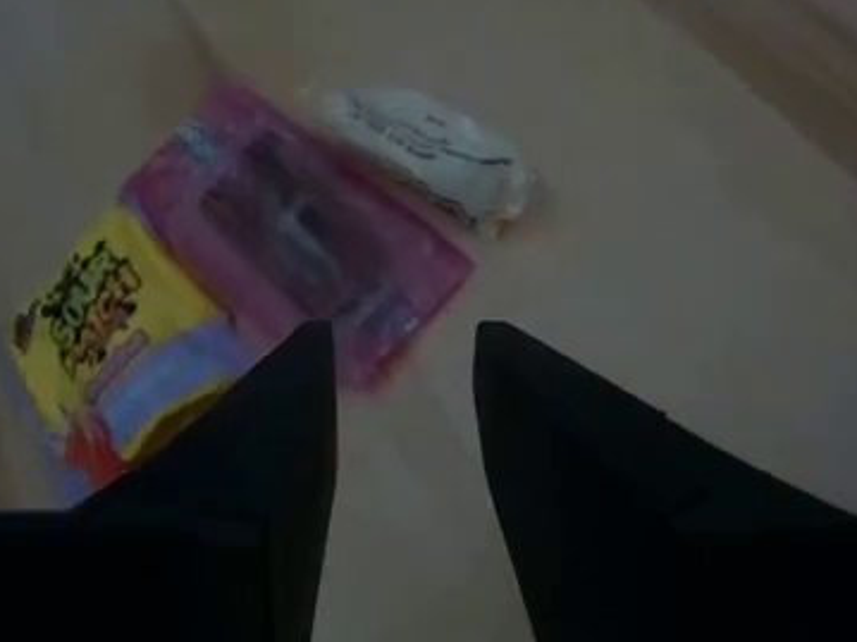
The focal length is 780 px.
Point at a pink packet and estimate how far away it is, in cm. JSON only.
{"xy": [297, 244], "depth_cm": 22.8}
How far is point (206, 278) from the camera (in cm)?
23.5
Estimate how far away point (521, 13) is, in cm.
23.3
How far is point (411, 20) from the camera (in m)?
0.247
